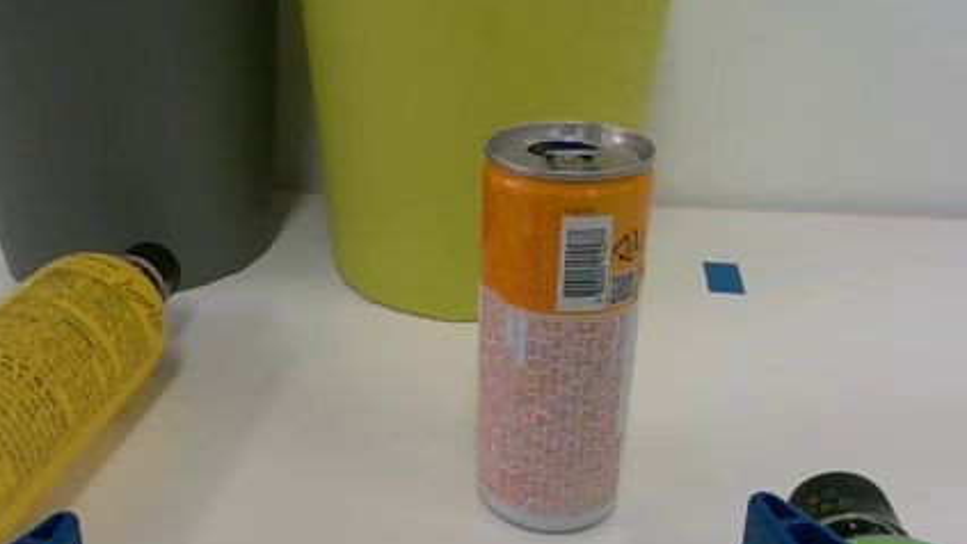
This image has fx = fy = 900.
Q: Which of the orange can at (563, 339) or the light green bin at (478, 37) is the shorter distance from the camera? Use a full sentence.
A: Comparing the orange can at (563, 339) and the light green bin at (478, 37), the smaller distance from the camera belongs to the orange can.
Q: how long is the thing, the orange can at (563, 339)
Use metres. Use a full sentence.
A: Judging from the image, the orange can at (563, 339) is about 0.139 m long.
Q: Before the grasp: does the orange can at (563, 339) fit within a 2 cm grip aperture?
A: no
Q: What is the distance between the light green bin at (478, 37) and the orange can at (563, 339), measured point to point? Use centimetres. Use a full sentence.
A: Measured in 3D, the distance from the light green bin at (478, 37) to the orange can at (563, 339) is 15.9 cm.
